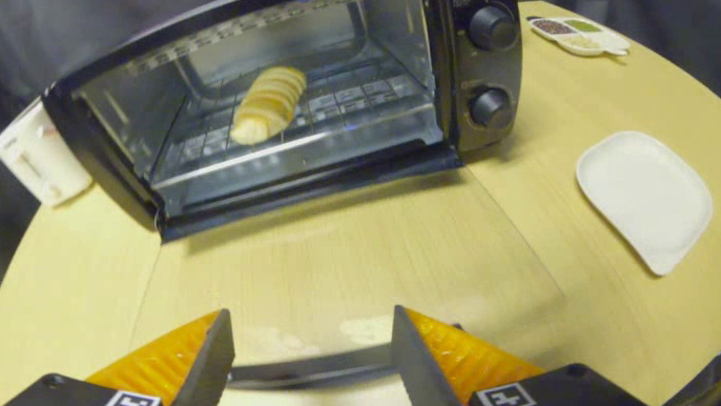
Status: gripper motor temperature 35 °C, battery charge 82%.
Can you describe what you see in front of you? I see a black toaster oven with a bread-like item on its rack, standing on a light wooden table with a white plate and a small divided dish to the right, and my gripper's orange-padded fingers in the foreground.
Please tell me the depth of the point at pixel (41, 157) as seen from the camera. Tell me briefly. Maybe 0.322 m.
What's the distance from my viewpoint to the wooden table at pixel (73, 298)? Answer in a sentence. That's 0.272 m.
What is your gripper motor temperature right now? 35 °C
Can you tell if the surface at (487, 335) is closer to the camera than the surface at (174, 88)? (Y/N) Y.
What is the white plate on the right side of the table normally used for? It is normally used for holding or serving food.
Let me know the depth of the small divided dish at pixel (579, 34). Tell me briefly. Close to 0.421 m.
